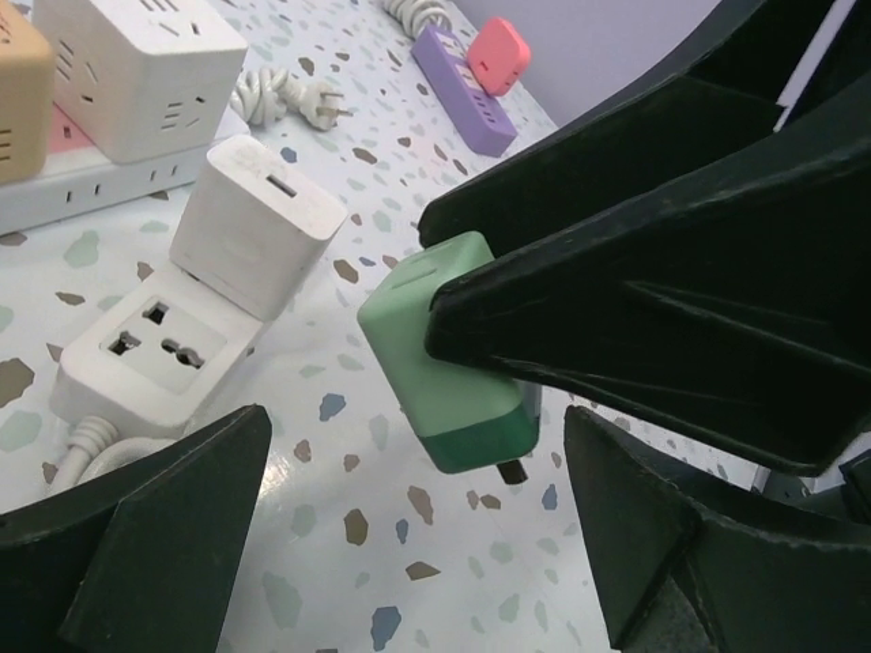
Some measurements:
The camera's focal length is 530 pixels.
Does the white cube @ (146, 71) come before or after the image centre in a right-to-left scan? after
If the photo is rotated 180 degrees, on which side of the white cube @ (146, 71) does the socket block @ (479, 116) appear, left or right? left
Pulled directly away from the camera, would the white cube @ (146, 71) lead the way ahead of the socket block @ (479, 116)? no
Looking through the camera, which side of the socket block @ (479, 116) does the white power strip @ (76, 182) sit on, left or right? left
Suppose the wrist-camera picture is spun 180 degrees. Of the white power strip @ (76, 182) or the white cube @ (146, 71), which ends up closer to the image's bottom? the white cube
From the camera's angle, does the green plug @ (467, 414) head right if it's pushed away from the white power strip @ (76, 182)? yes
